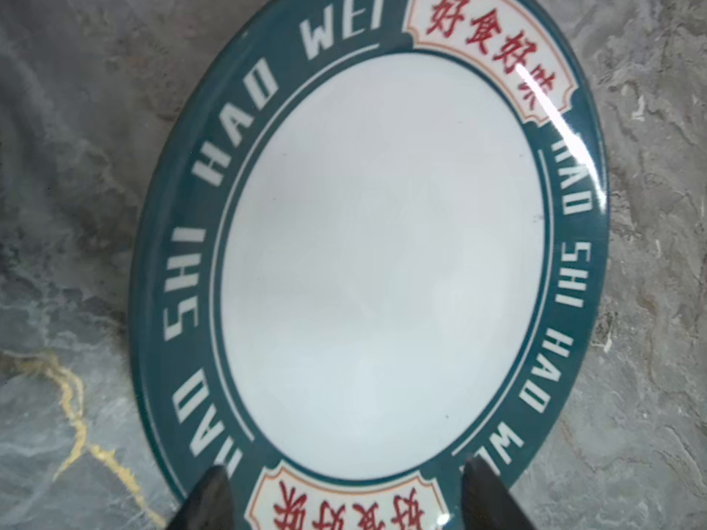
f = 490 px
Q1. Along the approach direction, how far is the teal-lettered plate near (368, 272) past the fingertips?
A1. 92 mm

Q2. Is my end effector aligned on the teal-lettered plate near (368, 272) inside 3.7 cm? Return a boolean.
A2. true

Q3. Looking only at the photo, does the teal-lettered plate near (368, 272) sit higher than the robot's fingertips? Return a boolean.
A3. true

